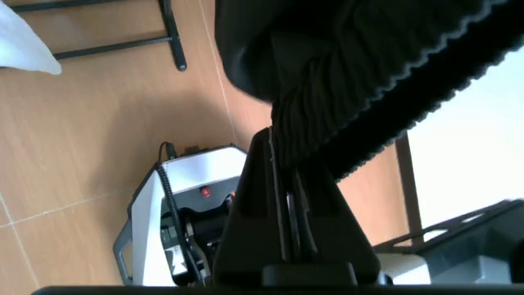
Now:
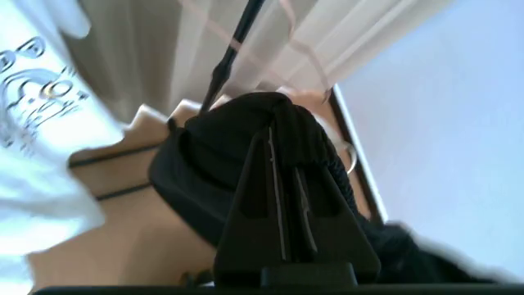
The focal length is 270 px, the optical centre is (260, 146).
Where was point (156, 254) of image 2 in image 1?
[141, 126]
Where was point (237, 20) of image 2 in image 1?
out of view
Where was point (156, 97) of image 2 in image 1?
out of view
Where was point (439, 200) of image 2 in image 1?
[484, 91]
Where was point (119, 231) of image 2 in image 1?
[97, 97]
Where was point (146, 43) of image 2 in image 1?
out of view
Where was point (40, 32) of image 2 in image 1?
out of view
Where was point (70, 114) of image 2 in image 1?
out of view
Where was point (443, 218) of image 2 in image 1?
[481, 114]
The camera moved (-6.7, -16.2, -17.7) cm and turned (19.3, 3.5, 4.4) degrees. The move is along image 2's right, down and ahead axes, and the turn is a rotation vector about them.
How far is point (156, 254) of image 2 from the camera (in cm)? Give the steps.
Match in image 1: (141, 126)
Lens distortion: small
Without the rotation = (141, 126) rotated by (-19.3, -3.5, -4.4) degrees = (118, 230)
Parallax in x = 118 - 156 = -38 px
Pixels from centre = 118 - 260 = -142 px
Depth = (focal length * move right - pixels from centre * move ahead) / parallax = (270 * (-6.7) - (-142) * (-17.7)) / (-38) = (-1809 - 2513.4) / (-38) = -4322.4 / (-38) = 113.7 cm
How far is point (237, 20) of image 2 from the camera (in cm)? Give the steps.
Match in image 1: out of view, so can't triangulate
Estimated depth ~ 75.8 cm
